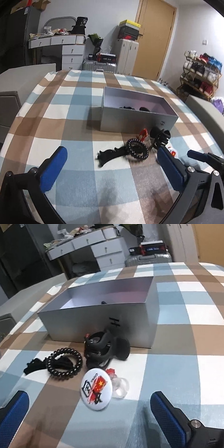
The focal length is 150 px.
Given the round badge near [97, 388] and the grey box near [103, 320], return the one closer to the camera. Answer in JSON.

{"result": "round badge"}

Given the spot at [204, 296] and the checked tablecloth near [206, 375], return the one closer to the camera. Answer in JSON.

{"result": "checked tablecloth near [206, 375]"}

Given the spot at [51, 342] and the spot at [178, 253], return the one closer to the camera. Answer in JSON.

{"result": "spot at [51, 342]"}

Given the spot at [115, 268] and the spot at [134, 385], return the one closer to the camera. Answer in JSON.

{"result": "spot at [134, 385]"}

